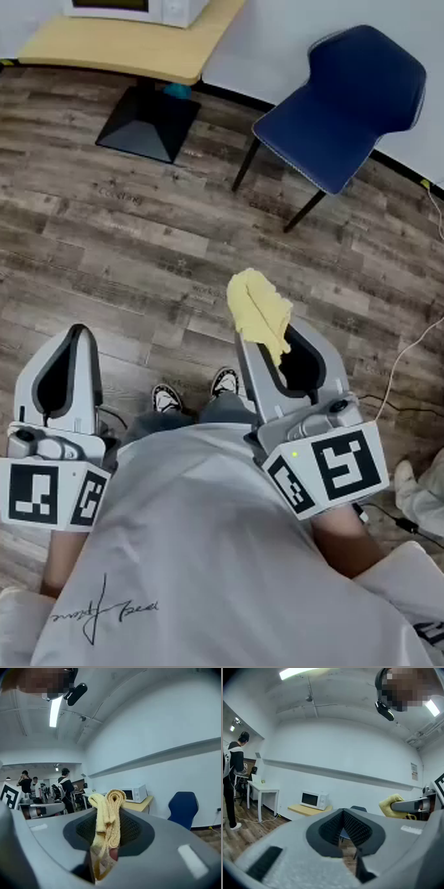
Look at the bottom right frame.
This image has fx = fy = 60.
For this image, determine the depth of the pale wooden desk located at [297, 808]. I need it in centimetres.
I'd say 89.7 centimetres.
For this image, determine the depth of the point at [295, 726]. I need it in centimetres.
I'd say 185.7 centimetres.
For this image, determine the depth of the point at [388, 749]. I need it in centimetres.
I'd say 149.3 centimetres.
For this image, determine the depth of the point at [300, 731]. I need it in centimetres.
I'd say 178.0 centimetres.
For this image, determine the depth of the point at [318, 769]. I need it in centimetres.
I'd say 161.5 centimetres.
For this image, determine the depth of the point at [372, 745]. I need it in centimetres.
I'd say 154.1 centimetres.
